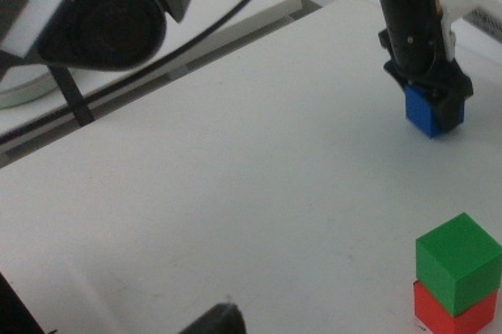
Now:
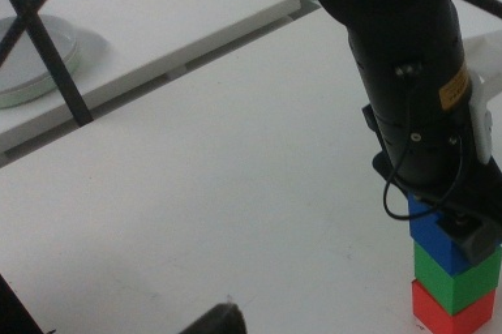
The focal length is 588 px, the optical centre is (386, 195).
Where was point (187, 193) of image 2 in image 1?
[188, 194]
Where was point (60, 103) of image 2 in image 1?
[61, 104]
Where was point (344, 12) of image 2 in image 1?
moved
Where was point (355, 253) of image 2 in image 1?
[356, 254]
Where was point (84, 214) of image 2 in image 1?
[85, 214]
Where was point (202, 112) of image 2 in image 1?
[204, 113]
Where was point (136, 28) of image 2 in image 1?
hidden
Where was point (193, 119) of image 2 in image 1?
[195, 119]
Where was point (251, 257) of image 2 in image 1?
[252, 258]
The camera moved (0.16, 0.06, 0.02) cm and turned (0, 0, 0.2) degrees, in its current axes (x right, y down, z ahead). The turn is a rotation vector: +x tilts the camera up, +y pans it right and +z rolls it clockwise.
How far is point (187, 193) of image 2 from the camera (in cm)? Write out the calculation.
Match in image 1: (188, 194)
Lens distortion: small
Without the rotation = (188, 194) rotated by (0, 0, -0.2) degrees = (188, 195)
Shift in y = 195 - 193 = 2 px, too small to triangulate
Depth: about 63.6 cm
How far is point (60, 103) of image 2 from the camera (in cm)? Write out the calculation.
Match in image 1: (61, 104)
Lens distortion: small
Without the rotation = (61, 104) rotated by (0, 0, -0.2) degrees = (61, 105)
Shift in y = 105 - 103 = 2 px, too small to triangulate
Depth: about 75.6 cm
